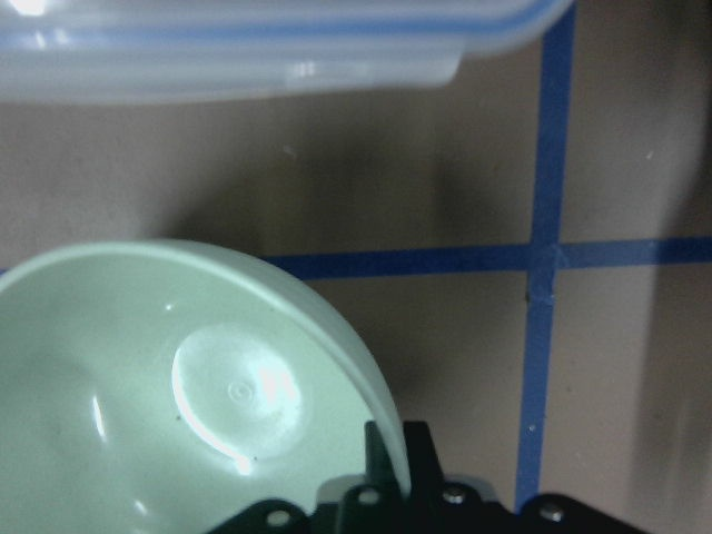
* **depth to point <39, 458> (centimetres):** 18
* **true distance point <661, 243> to point <118, 95> (centimetres):** 20
* **point <359, 118> distance to camera (centimetres):** 18
* **range to point <393, 386> (centimetres):** 21
